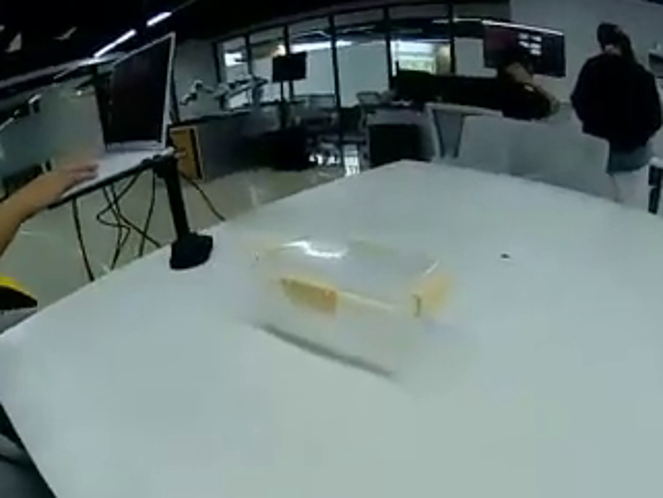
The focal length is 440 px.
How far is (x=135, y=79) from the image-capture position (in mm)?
872

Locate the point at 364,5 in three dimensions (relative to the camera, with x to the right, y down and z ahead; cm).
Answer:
(41.7, -290.2, 453.2)

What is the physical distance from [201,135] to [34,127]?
236.6cm

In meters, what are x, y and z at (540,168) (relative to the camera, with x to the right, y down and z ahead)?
(0.557, -0.242, 1.073)

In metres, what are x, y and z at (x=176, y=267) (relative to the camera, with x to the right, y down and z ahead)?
(-0.230, 0.022, 0.623)

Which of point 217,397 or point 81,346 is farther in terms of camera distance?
point 81,346

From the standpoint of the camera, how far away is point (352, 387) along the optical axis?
352mm

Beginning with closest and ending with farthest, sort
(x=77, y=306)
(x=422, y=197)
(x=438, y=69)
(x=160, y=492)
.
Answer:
(x=160, y=492), (x=77, y=306), (x=422, y=197), (x=438, y=69)

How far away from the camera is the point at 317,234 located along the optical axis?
708 mm

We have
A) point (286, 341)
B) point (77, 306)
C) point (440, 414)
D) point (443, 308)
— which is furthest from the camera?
point (77, 306)

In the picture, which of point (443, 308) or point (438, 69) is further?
point (438, 69)

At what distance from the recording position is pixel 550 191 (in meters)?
0.991

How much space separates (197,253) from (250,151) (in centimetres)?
451.8

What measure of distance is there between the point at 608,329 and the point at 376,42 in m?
4.875

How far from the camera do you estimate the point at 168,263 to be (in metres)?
0.646

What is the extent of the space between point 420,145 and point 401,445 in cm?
338.2

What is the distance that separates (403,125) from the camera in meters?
3.540

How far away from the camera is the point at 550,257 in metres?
0.600

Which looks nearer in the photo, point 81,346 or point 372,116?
point 81,346

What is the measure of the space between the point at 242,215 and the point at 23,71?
5.523 meters

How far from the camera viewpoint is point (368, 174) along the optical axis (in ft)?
3.722

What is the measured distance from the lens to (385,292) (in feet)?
1.134

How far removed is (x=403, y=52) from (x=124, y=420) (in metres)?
4.921
